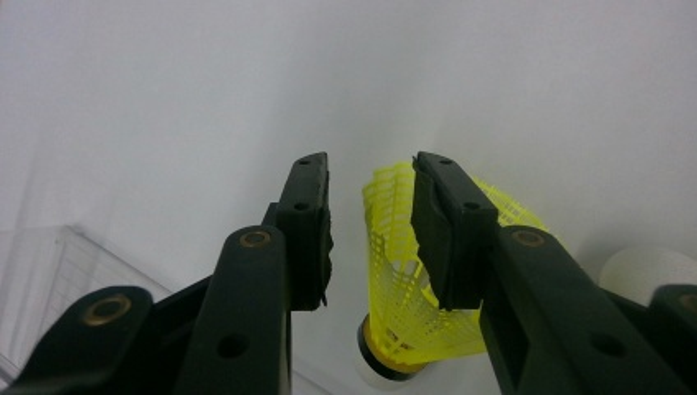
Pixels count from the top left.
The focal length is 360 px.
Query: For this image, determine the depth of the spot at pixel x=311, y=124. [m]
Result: about 0.157 m
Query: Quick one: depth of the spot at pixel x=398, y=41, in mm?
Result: about 145 mm
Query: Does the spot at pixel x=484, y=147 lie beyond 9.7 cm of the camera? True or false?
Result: true
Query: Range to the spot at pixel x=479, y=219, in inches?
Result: about 3.0 in
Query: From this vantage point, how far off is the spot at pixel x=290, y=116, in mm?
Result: about 160 mm
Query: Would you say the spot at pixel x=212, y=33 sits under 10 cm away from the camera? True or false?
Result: false
